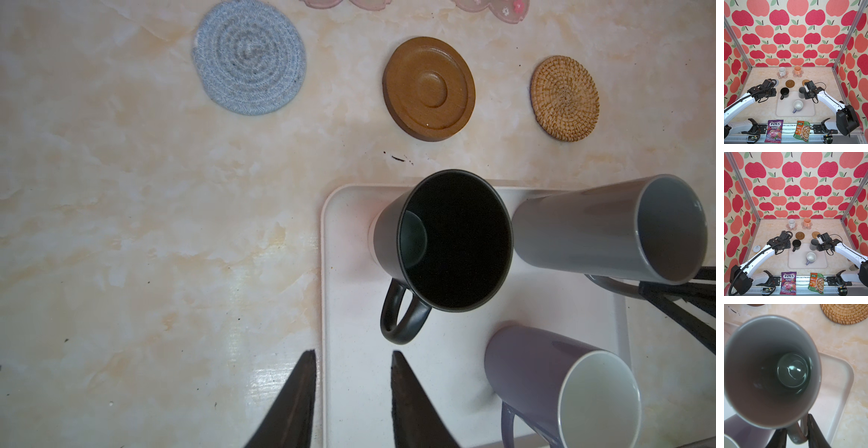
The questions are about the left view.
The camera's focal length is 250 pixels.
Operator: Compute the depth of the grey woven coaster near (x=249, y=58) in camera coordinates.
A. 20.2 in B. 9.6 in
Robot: B.
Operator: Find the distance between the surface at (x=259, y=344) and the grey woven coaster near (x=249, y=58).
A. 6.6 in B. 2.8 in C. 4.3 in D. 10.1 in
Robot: D.
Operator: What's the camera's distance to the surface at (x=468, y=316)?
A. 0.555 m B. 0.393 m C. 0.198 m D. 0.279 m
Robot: D.
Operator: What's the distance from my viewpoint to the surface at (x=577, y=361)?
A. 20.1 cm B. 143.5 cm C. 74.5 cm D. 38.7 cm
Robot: A.
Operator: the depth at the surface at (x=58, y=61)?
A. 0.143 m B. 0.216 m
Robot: B.
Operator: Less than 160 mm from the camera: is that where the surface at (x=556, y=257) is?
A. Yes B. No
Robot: B.
